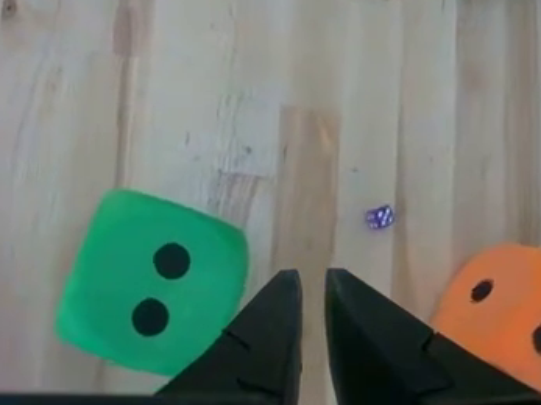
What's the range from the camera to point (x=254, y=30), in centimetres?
33.7 cm
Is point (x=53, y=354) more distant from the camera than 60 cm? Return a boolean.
false
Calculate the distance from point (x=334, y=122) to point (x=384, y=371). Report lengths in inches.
11.5 in
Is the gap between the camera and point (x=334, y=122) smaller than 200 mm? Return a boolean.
false
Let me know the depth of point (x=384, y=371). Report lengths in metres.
0.068 m
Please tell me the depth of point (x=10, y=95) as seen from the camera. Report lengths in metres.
0.294 m
